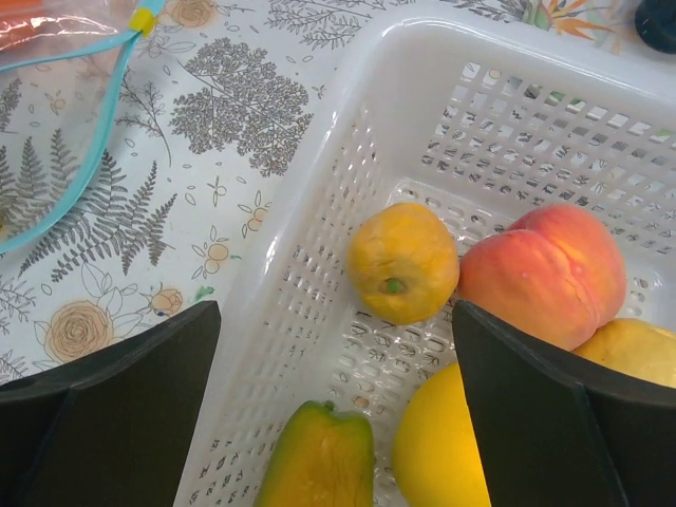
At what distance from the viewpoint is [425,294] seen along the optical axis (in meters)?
0.205

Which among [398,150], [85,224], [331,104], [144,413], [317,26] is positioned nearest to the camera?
[144,413]

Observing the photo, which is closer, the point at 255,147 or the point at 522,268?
the point at 522,268

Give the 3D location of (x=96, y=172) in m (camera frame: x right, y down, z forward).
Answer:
(-0.162, -0.057, 0.276)

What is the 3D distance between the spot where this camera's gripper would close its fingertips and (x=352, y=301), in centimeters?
11.0

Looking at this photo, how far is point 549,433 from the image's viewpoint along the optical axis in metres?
0.081

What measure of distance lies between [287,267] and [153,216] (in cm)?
14.5

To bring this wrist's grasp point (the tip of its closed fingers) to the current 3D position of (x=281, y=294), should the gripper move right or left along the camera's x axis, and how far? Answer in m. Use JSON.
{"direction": "left", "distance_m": 0.022}

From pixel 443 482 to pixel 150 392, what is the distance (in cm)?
13.7

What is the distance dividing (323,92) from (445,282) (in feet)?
0.546

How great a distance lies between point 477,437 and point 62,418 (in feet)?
0.350

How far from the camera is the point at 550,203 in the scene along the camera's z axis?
0.251m

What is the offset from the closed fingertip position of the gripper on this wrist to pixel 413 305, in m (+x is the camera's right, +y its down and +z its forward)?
(0.039, 0.005, 0.058)

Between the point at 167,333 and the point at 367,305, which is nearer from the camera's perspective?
the point at 167,333

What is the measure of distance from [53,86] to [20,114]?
2.9 cm

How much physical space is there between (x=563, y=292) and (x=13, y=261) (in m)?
0.321

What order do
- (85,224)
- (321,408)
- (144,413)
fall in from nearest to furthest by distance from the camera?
1. (144,413)
2. (321,408)
3. (85,224)

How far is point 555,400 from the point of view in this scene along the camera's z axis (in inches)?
3.11

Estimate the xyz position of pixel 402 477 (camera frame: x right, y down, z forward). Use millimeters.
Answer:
(30, 103, 193)

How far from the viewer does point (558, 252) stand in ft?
0.622

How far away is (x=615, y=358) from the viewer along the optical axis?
19.7cm

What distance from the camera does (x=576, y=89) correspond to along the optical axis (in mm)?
186

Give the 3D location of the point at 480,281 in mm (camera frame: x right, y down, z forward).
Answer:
(70, 12, 205)

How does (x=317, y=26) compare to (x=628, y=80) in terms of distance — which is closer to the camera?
(x=628, y=80)

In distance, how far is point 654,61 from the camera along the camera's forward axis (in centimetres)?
29.5

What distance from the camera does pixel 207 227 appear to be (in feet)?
0.886

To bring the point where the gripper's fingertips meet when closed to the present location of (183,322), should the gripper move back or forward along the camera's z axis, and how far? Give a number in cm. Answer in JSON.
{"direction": "back", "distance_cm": 3.0}
